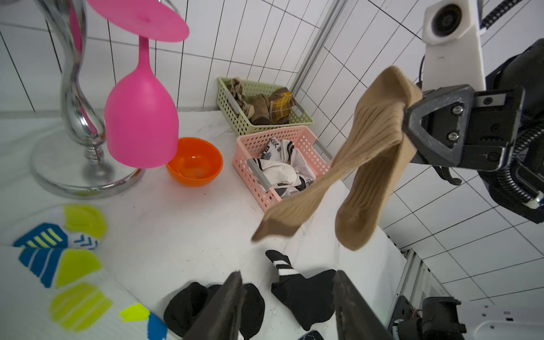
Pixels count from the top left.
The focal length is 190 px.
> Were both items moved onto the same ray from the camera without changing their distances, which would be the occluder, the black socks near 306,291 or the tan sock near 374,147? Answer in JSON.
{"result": "the tan sock"}
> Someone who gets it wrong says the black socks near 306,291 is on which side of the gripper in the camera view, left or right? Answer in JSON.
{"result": "left"}
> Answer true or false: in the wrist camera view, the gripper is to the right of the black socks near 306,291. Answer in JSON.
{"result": "false"}
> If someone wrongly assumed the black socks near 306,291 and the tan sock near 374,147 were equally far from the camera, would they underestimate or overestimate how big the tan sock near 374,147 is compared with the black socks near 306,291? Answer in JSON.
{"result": "overestimate"}
